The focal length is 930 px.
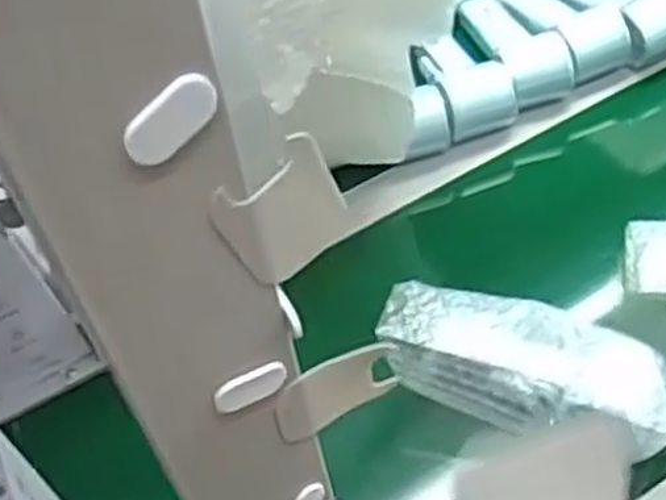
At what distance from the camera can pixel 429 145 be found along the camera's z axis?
2.541 feet

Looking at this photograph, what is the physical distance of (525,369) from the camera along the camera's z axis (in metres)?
0.595

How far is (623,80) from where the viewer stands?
33.08 inches

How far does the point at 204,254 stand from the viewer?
18.1cm

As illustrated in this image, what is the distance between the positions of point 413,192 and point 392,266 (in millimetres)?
69

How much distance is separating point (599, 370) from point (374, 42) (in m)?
0.266

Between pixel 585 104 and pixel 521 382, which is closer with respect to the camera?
pixel 521 382

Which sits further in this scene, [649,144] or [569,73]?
[649,144]

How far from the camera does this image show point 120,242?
168mm

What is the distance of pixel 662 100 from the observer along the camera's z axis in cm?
92.0

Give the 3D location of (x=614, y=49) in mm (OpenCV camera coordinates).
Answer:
(248, -177, 809)

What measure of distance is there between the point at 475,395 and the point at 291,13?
26.8cm

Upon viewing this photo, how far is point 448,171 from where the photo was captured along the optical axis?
801 millimetres

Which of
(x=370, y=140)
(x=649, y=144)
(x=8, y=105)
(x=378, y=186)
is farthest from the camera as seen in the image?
(x=649, y=144)

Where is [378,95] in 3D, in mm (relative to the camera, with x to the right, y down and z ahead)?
(32, -110, 663)

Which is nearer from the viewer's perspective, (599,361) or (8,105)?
(8,105)

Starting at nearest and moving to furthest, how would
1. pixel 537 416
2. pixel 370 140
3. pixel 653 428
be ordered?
pixel 653 428
pixel 537 416
pixel 370 140

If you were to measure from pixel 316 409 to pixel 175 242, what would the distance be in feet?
0.261

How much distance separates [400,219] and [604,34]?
242 millimetres

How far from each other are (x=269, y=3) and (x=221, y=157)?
41.7cm

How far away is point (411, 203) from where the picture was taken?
79.8cm

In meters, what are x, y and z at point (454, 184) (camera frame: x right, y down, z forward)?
(0.107, -0.057, 0.816)

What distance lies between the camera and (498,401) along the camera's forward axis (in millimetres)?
594
